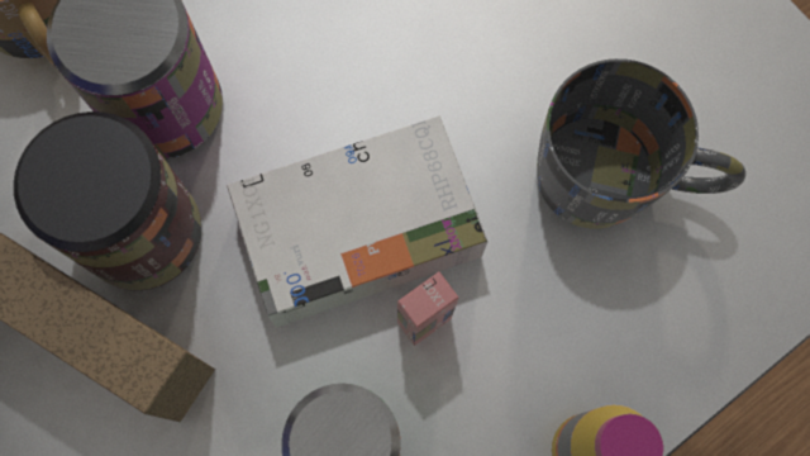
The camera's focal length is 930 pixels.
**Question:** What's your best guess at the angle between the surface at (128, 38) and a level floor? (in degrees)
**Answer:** 0°

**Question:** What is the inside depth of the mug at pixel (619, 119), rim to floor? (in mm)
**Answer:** 74 millimetres

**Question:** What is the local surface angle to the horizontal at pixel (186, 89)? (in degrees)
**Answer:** 90°

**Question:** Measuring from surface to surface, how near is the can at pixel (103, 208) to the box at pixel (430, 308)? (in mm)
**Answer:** 129 millimetres

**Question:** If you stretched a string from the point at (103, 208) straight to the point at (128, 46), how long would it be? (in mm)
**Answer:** 88 millimetres

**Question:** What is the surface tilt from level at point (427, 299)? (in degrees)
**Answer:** 0°

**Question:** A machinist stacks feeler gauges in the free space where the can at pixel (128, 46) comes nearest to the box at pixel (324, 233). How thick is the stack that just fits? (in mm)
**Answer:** 45 millimetres

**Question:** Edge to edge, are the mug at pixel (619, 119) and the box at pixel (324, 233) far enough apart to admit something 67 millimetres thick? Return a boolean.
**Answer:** false

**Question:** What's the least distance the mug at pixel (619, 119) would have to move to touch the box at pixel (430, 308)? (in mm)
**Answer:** 85 millimetres

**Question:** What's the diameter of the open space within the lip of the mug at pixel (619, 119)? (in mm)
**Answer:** 80 millimetres

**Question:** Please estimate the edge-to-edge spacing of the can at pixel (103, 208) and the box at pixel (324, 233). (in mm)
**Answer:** 23 millimetres

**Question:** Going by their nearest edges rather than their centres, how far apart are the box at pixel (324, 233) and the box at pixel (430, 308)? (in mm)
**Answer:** 13 millimetres

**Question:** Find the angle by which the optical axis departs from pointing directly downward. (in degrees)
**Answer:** 15°

